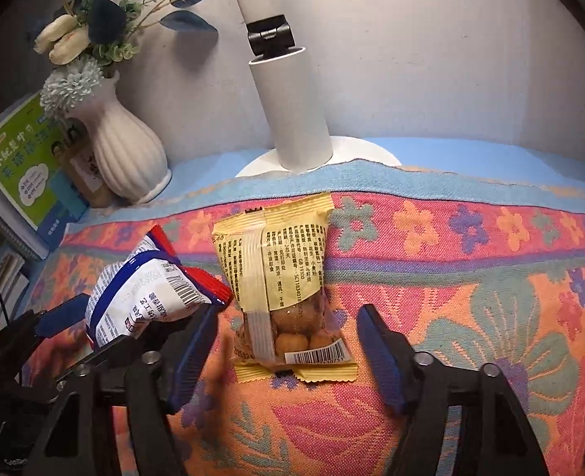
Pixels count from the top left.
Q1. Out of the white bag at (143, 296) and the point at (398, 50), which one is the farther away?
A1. the point at (398, 50)

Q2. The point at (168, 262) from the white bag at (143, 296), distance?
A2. 31 mm

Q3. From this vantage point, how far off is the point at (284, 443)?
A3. 90 mm

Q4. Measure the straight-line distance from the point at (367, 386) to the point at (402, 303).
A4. 46 mm

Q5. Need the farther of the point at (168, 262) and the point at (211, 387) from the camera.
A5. the point at (168, 262)

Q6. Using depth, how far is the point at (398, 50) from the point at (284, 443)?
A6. 306 mm

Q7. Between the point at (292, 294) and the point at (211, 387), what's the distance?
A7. 74 mm

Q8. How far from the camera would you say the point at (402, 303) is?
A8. 119 mm

